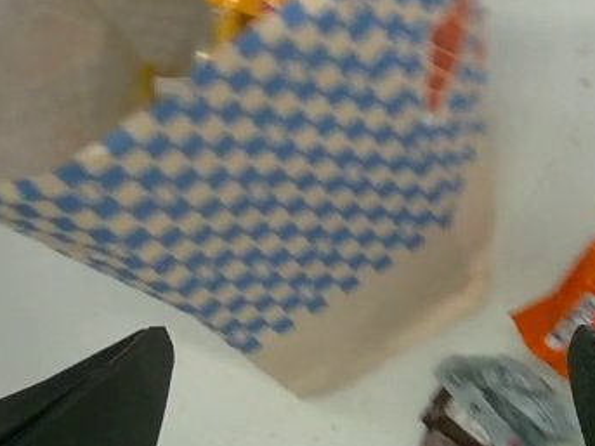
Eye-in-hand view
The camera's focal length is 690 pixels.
the blue-and-white bag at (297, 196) z distance from camera: 13.8 inches
required lateral move for the blue-and-white bag: left
